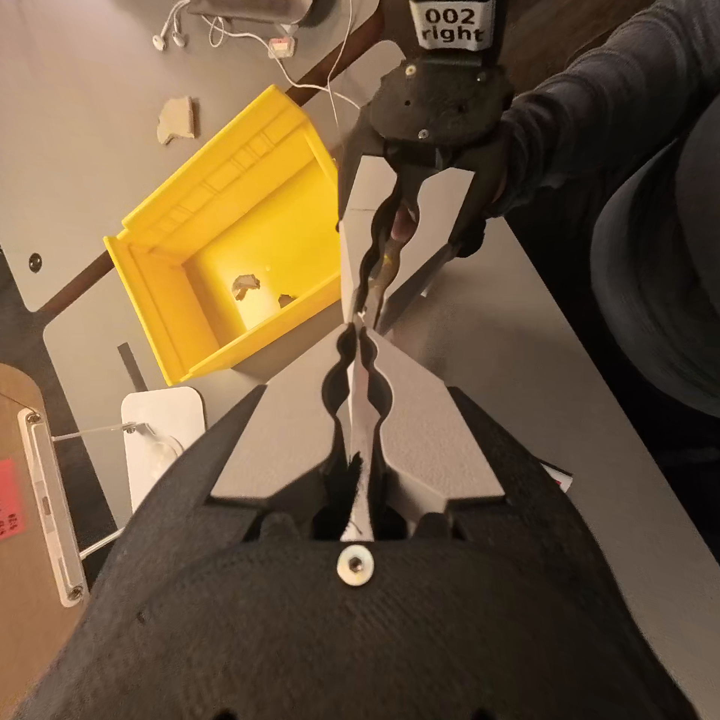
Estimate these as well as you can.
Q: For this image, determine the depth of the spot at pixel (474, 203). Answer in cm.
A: 15.8
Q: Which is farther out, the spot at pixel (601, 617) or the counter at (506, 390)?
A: counter at (506, 390)
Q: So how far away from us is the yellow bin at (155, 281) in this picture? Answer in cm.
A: 40.8
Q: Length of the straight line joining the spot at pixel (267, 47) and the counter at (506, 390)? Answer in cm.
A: 54.5
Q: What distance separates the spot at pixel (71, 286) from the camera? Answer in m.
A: 0.533
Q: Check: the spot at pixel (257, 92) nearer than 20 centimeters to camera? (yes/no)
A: no
